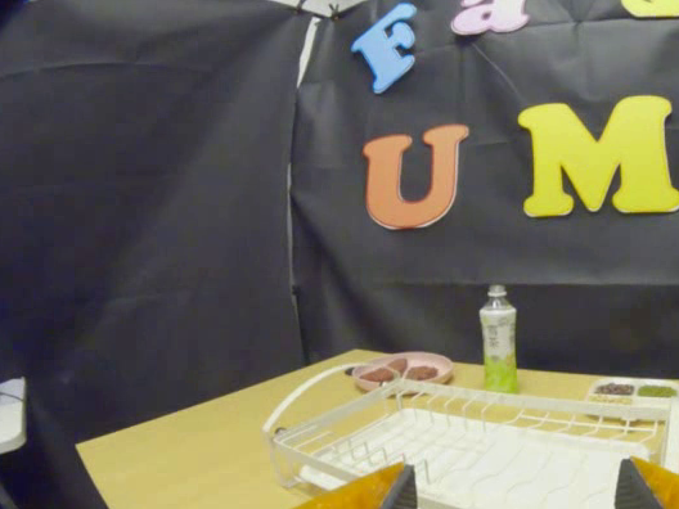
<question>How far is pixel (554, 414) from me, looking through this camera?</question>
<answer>I'd say 19.7in.</answer>
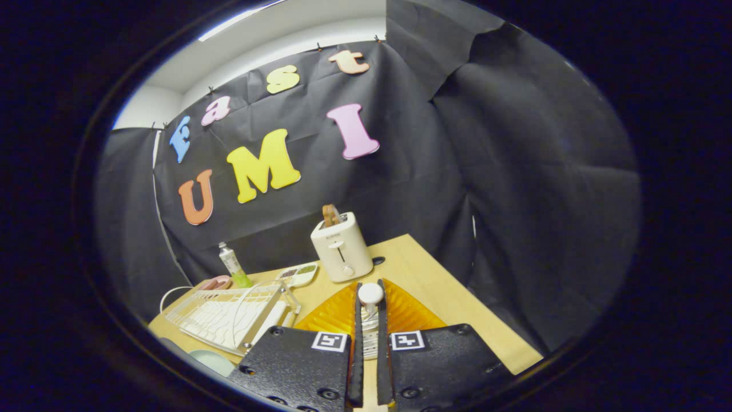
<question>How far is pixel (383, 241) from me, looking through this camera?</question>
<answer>I'd say 27.4in.</answer>
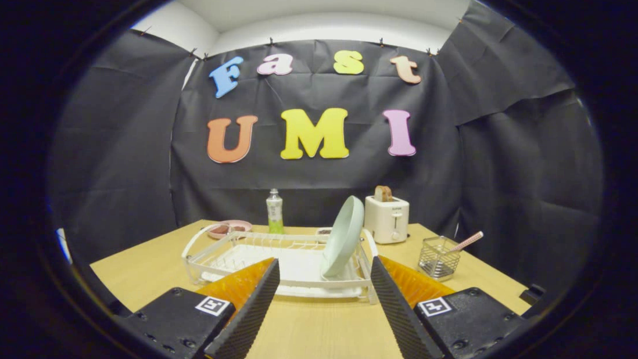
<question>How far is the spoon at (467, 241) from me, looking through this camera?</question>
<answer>I'd say 11.3in.</answer>
